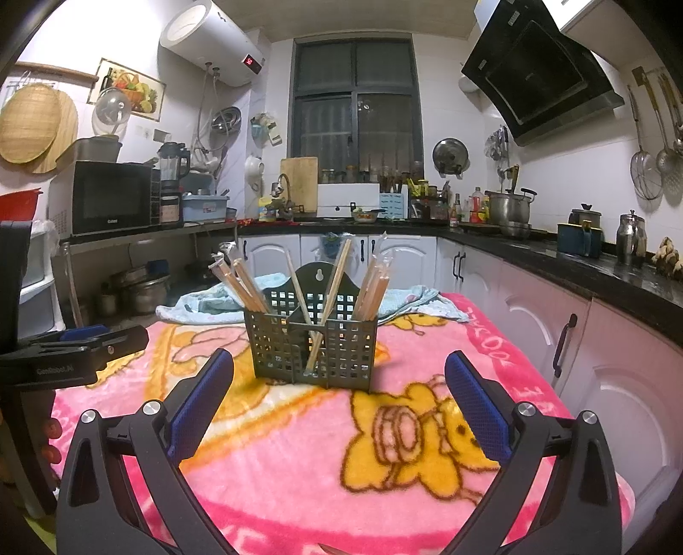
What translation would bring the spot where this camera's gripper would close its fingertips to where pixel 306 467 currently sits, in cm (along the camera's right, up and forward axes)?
(-3.3, -14.7, 8.0)

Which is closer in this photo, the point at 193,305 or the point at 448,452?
the point at 448,452

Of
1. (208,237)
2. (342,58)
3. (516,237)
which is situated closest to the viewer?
(516,237)

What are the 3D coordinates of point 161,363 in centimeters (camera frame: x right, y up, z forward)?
(-31.2, -14.6, 36.9)

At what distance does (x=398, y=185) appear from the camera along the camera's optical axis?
195.1cm

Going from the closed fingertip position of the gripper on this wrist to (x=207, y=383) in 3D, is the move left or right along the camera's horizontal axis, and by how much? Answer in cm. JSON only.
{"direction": "left", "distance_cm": 5.2}

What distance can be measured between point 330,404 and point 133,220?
1.009 meters

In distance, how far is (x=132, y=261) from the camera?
1.116 metres

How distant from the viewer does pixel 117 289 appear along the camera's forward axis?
86.7cm

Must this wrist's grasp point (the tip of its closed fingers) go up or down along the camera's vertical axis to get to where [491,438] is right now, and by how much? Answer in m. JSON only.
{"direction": "down", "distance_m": 0.017}

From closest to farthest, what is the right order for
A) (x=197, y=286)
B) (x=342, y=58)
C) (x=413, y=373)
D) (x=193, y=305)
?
1. (x=413, y=373)
2. (x=193, y=305)
3. (x=197, y=286)
4. (x=342, y=58)

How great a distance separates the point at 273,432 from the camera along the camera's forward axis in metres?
0.256

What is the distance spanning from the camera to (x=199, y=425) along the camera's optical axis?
7.4cm

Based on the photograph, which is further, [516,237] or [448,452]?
[516,237]

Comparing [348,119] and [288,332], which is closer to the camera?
[288,332]

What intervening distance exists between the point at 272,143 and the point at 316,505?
92.93 inches

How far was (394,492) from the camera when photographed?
0.578 feet

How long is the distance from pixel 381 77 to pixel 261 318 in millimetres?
2495

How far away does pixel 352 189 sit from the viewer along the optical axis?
201.1 cm

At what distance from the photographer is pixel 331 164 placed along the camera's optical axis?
2120 mm

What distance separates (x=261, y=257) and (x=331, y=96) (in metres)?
1.652

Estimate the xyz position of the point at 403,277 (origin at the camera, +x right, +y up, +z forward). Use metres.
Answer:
(0.387, 0.021, 1.541)

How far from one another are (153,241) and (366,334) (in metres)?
1.529

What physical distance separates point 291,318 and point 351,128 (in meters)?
2.203

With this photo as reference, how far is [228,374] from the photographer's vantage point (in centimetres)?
10.6

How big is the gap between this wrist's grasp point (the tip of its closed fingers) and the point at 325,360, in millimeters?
219

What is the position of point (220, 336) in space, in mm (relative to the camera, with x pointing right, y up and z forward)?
(-242, -114, 491)
